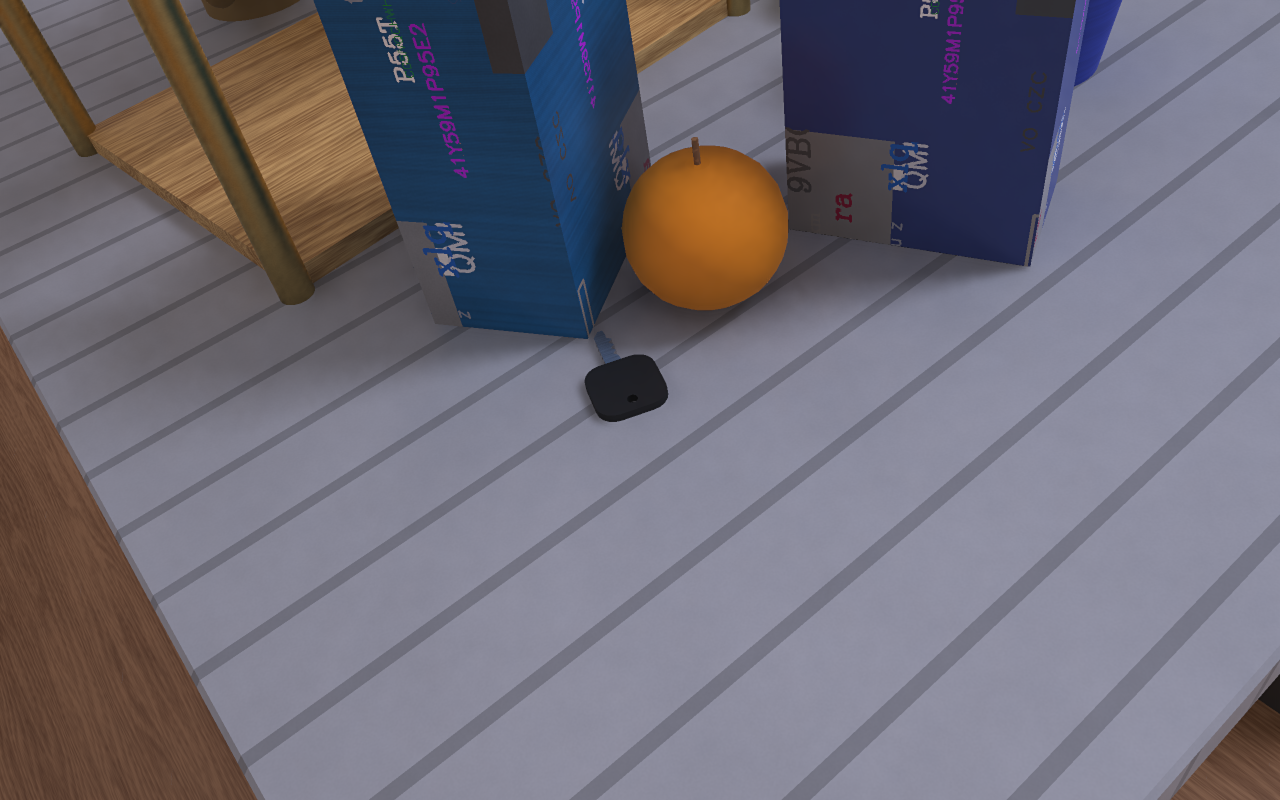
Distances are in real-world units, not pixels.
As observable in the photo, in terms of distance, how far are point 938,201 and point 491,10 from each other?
0.183m

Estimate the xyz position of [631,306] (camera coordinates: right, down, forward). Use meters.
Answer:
(-0.003, -0.037, 0.409)

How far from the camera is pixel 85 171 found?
21.64 inches

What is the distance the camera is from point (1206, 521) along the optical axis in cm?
30.4

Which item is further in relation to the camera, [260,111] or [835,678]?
[260,111]

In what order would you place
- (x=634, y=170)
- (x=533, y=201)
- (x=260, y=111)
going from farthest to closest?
(x=260, y=111) → (x=634, y=170) → (x=533, y=201)

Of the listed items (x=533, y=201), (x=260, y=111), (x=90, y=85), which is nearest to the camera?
(x=533, y=201)

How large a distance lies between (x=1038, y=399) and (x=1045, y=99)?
10.1 centimetres

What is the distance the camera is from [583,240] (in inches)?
15.03

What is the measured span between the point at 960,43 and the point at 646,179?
4.59 inches

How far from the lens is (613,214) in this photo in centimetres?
41.0

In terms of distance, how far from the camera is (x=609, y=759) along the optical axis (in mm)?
278

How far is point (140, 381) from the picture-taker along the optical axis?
0.419m

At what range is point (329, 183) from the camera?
48.5 centimetres

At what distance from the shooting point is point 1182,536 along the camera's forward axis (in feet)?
0.990

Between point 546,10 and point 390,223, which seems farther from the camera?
point 390,223

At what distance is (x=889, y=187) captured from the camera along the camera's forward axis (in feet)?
1.291

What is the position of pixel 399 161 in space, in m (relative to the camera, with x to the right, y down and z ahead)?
(-0.085, -0.084, 0.359)

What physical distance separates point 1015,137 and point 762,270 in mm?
99

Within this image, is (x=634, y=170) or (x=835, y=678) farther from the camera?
(x=634, y=170)

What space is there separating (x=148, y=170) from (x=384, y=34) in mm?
259

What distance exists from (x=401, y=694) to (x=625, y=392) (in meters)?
0.131

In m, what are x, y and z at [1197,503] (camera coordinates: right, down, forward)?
(0.169, 0.031, 0.309)
